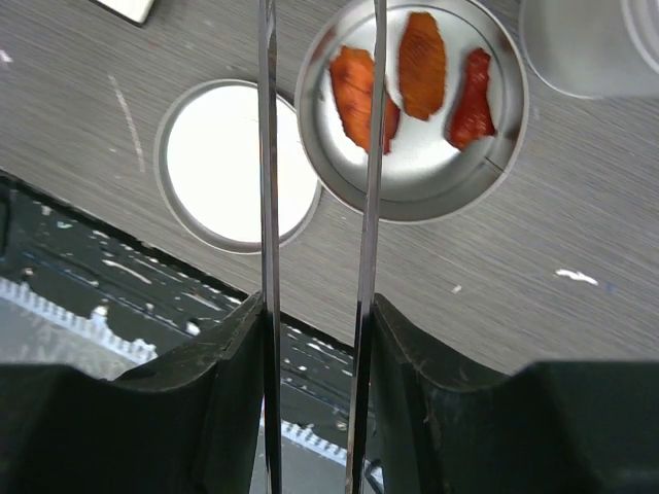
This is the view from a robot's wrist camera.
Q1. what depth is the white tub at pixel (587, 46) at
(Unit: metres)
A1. 0.184

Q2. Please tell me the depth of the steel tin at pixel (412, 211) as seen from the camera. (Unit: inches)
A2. 11.8

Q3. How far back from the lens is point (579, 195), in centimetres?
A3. 29.4

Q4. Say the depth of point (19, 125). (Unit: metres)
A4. 0.354

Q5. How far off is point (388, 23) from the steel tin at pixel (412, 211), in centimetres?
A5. 13.1

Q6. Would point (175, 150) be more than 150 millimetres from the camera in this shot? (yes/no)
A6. Yes.

